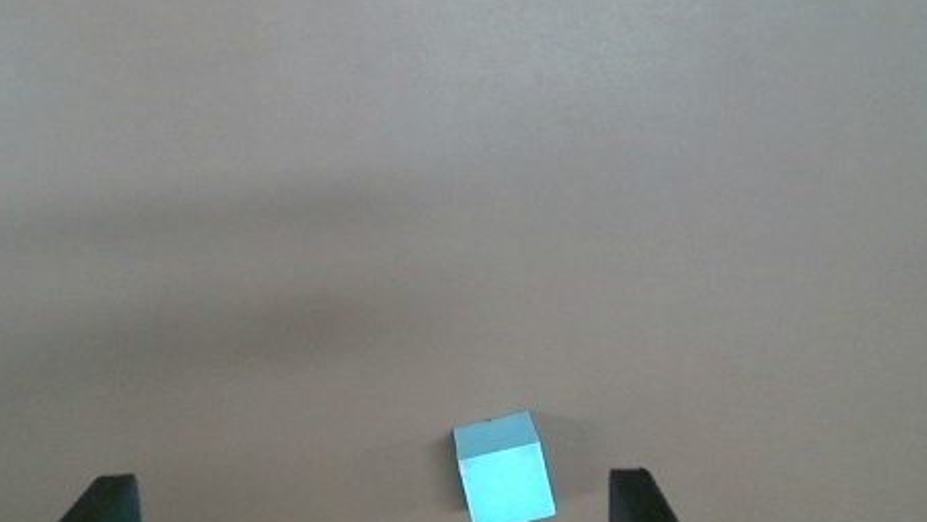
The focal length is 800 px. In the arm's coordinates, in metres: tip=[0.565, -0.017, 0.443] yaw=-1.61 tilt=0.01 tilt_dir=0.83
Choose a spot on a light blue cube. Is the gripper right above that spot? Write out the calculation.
Light blue cube: pixel (504, 473)
Spot straight below the gripper: (414, 206)
Error right in the image ≈ 0.063 m
Error up in the image ≈ -0.192 m
Image right, in the arm's axes = (cos(yaw), sin(yaw)) = (cos(-1.61), sin(-1.61)) = (-0.039, -0.999)
Image up, in the arm's axes = (-sin(yaw), cos(yaw)) = (0.999, -0.039)
Move = error right × image right + error up × image up = 0.063 × (-0.039, -0.999) + (-0.192) × (0.999, -0.039) = (-0.194, -0.055) m
Target = tip + move = (0.565, -0.017) + (-0.194, -0.055) = (0.371, -0.072) m
Distance to move = √((-0.194)² + (-0.055)²) = 0.202 m
Lined up (within 0.02 m)? 0.202 ≥ 0.02, so no
